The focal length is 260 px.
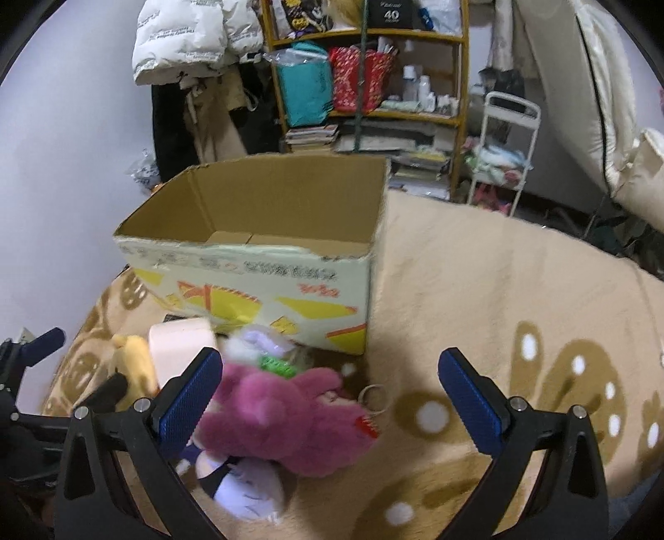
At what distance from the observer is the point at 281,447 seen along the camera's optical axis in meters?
0.118

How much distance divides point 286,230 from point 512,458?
0.307 metres

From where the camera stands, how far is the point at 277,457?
0.397ft

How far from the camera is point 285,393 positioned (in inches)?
5.05

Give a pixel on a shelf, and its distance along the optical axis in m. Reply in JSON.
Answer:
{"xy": [396, 116], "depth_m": 0.755}

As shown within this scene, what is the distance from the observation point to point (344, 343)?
19.8 centimetres

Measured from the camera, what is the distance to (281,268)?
0.481 feet

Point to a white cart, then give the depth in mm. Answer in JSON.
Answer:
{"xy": [506, 158], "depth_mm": 632}

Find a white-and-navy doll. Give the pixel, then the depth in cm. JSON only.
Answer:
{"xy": [245, 486], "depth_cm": 10.4}

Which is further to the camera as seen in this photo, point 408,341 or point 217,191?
point 217,191

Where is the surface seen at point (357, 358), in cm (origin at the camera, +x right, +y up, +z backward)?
(2.3, -7.0, -20.8)

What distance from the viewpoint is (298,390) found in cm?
13.8

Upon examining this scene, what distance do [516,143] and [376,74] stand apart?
0.611m

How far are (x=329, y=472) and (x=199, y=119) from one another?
3.453 feet

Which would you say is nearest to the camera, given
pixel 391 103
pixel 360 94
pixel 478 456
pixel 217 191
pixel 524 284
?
pixel 478 456

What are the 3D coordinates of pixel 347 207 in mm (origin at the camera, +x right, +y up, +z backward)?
(17, 73, -267)

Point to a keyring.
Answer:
[376,399]

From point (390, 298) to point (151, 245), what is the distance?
0.221 meters

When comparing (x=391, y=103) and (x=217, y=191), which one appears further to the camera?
(x=391, y=103)

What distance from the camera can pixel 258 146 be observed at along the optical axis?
0.986m

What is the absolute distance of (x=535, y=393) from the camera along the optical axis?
15.9 cm

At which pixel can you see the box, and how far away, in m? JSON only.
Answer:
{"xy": [257, 283], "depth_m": 0.164}

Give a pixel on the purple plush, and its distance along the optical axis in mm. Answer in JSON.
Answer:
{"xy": [291, 420], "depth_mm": 121}
